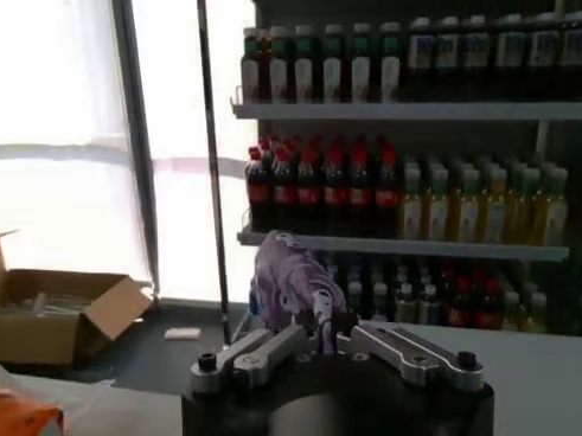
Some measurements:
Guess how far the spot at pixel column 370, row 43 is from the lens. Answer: Close to 0.995 m.
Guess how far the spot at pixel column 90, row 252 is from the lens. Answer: Close to 2.126 m.
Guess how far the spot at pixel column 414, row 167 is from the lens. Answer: Close to 1.058 m.
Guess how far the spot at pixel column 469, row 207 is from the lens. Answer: Close to 1.018 m.
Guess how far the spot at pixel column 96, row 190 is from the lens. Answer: Close to 1.994 m.
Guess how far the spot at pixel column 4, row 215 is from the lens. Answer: Close to 2.151 m.
